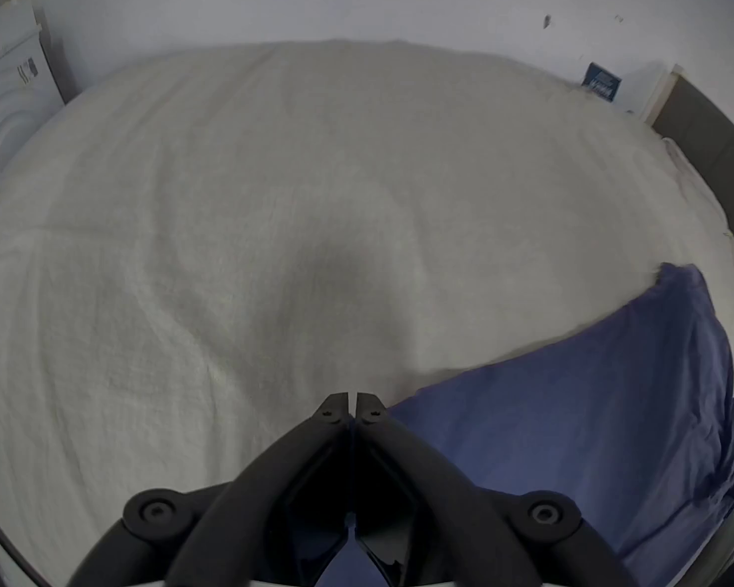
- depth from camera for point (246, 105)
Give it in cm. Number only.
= 28.9
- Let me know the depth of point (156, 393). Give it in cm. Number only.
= 13.9
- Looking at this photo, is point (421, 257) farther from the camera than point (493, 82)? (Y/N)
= N.
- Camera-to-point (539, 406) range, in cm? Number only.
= 15.6
